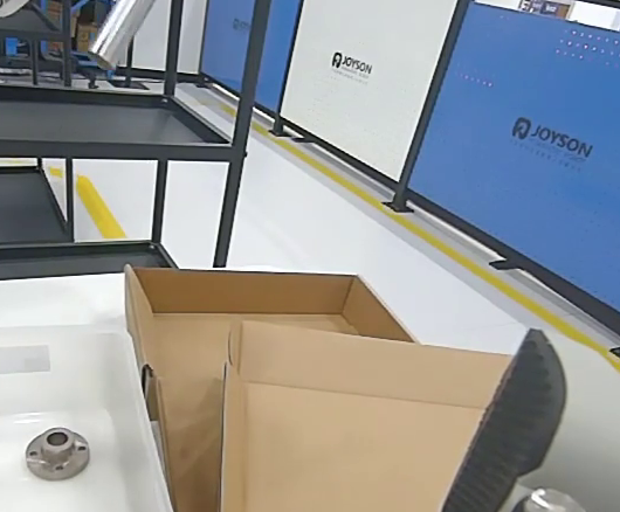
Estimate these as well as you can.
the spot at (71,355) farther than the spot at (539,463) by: 421 mm
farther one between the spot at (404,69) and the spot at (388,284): the spot at (404,69)
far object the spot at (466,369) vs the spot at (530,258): the spot at (530,258)
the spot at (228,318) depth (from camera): 690 mm
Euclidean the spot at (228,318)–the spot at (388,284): 1567 mm
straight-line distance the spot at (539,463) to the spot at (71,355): 498 mm
